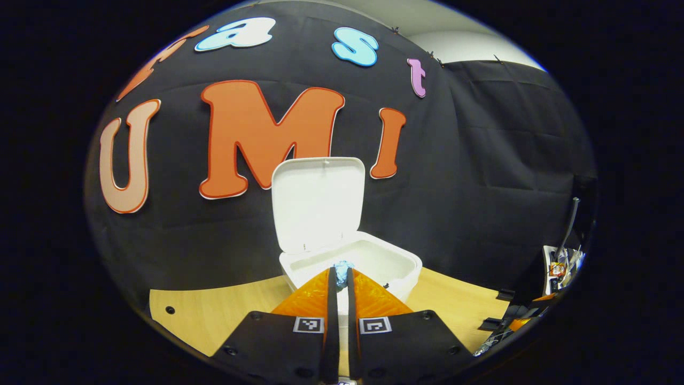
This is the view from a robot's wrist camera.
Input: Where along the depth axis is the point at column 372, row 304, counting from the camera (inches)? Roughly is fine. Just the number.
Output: 3
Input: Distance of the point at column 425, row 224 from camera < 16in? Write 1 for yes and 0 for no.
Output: 0
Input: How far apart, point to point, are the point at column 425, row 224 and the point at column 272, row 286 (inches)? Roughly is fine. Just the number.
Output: 31
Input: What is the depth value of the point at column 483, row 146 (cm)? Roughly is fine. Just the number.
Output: 69
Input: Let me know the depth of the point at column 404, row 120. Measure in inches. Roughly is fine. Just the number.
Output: 24
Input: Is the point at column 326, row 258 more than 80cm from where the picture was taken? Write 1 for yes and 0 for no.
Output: 0
